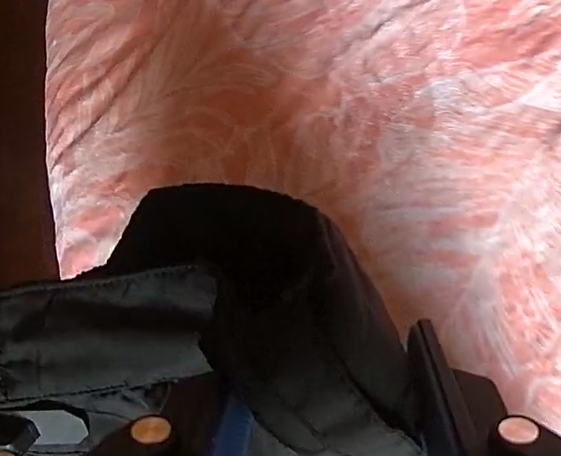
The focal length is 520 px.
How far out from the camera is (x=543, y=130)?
0.333 metres

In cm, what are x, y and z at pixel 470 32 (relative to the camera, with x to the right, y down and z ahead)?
(14.8, -15.6, 36.6)

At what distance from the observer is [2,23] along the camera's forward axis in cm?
134.5

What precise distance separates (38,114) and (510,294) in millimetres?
1229

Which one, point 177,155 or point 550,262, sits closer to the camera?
point 550,262

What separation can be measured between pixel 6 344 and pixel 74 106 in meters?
0.364

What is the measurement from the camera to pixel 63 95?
46.6 centimetres

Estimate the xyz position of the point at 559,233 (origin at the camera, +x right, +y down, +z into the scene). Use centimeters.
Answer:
(18.9, 0.5, 31.3)

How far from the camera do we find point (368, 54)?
1.262ft

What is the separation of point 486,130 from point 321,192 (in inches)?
5.06

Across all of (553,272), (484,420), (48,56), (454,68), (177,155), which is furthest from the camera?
(48,56)

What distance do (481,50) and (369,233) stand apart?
0.170 meters

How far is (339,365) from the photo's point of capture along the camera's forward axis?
0.121 m

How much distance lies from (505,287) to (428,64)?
0.585ft

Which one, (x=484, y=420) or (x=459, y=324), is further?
(x=459, y=324)

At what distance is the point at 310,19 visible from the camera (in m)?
0.405

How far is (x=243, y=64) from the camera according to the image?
16.23 inches

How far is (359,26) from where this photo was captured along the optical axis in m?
0.392

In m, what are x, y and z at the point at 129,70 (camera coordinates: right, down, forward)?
(-0.143, -0.144, 0.447)

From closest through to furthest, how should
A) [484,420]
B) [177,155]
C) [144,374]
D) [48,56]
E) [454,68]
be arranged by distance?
[484,420] < [144,374] < [454,68] < [177,155] < [48,56]

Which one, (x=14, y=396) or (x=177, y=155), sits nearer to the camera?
(x=14, y=396)

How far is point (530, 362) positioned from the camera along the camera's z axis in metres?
0.300

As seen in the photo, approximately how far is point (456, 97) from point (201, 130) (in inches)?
7.93
